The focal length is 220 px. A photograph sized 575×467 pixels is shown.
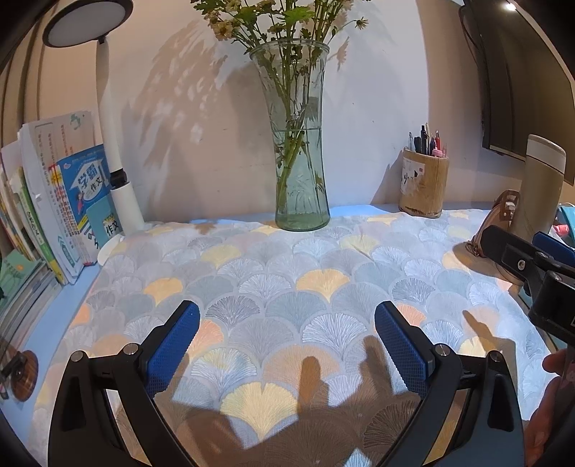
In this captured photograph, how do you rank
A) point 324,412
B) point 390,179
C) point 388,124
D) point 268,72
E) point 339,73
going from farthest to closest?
point 390,179
point 388,124
point 339,73
point 268,72
point 324,412

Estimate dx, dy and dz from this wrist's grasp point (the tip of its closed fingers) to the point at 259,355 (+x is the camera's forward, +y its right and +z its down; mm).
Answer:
(32, -20, 60)

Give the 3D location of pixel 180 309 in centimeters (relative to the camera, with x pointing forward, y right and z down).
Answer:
(9.7, -5.1, 3.5)

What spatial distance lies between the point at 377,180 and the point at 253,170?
0.241 metres

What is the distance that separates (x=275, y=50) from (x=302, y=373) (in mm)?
361

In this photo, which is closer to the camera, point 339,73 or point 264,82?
point 264,82

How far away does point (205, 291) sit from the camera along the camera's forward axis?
0.756ft

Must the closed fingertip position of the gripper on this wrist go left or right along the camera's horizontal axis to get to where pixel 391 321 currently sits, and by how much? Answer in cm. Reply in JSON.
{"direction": "right", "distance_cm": 5.0}

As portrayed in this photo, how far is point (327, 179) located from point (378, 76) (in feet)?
0.751

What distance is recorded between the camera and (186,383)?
0.137 metres

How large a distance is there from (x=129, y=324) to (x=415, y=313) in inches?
11.72

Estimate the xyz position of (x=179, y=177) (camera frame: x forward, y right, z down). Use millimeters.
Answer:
(377, -200, -119)

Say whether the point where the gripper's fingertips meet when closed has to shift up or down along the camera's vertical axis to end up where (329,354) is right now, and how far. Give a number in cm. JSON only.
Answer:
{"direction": "down", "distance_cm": 5.7}

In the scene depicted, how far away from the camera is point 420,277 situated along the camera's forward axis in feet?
0.722

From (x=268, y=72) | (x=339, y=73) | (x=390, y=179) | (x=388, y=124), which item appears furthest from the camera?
(x=390, y=179)

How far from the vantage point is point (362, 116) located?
0.336m

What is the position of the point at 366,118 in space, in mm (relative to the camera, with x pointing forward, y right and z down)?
(337, 148, -219)

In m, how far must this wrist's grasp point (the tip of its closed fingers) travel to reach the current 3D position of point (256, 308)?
0.088

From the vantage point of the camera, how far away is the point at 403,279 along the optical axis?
220 millimetres

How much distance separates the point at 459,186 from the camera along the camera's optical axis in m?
0.403

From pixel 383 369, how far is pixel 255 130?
1.235 feet

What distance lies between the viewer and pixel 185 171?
1.224 ft

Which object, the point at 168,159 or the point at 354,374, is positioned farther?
the point at 168,159

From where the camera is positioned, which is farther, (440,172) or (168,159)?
(168,159)

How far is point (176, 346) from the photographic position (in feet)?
0.270

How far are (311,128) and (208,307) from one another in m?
0.274

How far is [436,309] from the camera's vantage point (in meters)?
0.177
